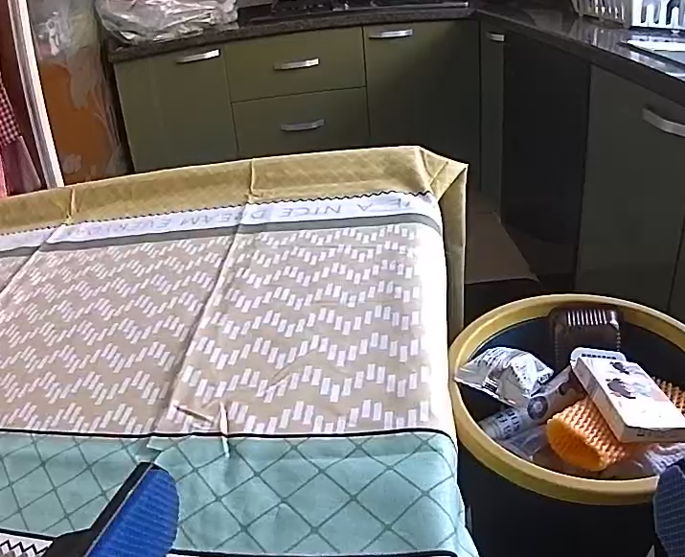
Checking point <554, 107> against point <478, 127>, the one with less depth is point <554, 107>.
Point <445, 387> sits 0.4 m from the camera.
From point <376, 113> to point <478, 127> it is 0.4 m.
